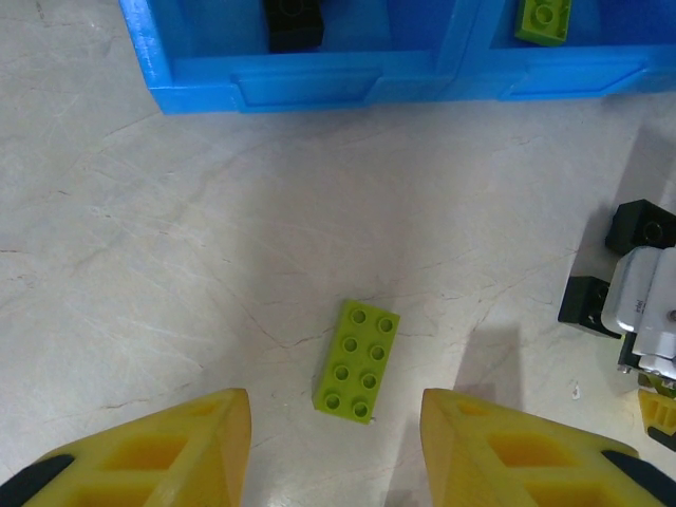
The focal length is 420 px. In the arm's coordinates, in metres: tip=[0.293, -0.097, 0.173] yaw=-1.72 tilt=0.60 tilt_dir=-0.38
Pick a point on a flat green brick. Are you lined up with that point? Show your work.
Flat green brick: at (358, 362)
Where the gripper would land if it went straight down: (292, 346)
Error right in the picture ≈ 0.036 m
Error up in the picture ≈ -0.008 m
Picture right, in the arm's axes = (cos(yaw), sin(yaw)) = (cos(-1.72), sin(-1.72)) = (-0.149, -0.989)
Picture up, in the arm's axes = (-sin(yaw), cos(yaw)) = (0.989, -0.149)
Move = error right × picture right + error up × picture up = 0.036 × (-0.149, -0.989) + (-0.008) × (0.989, -0.149) = (-0.013, -0.034) m
Goal = tip + move = (0.293, -0.097) + (-0.013, -0.034) = (0.280, -0.131) m
Distance to move = √((-0.013)² + (-0.034)²) = 0.036 m
Lined up (within 0.02 m)? 0.036 ≥ 0.02, so no
